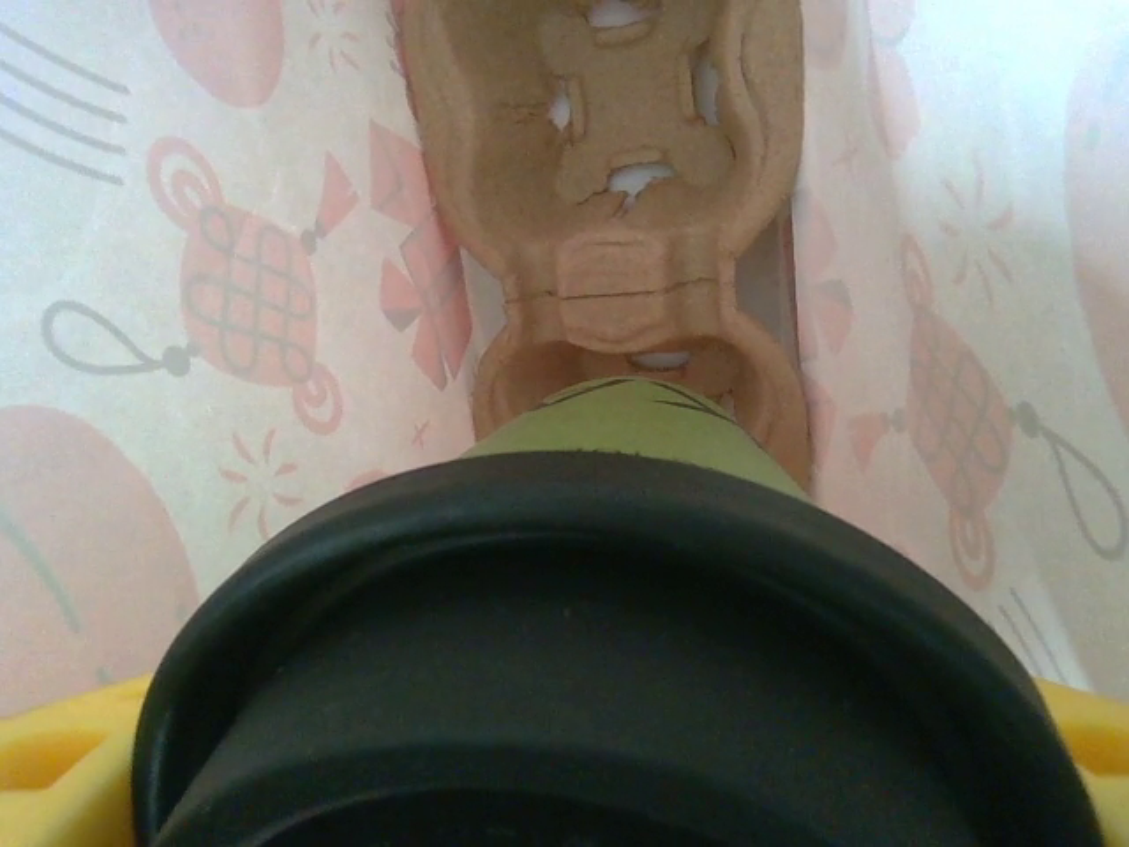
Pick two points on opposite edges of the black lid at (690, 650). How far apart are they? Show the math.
Real size ≈ 7.4 cm
Opposite edges: (170, 650), (1006, 650)
Apparent size = 1006 − 170 = 836 px
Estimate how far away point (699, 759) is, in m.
0.05
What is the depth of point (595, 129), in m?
0.23
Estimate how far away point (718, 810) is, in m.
0.04
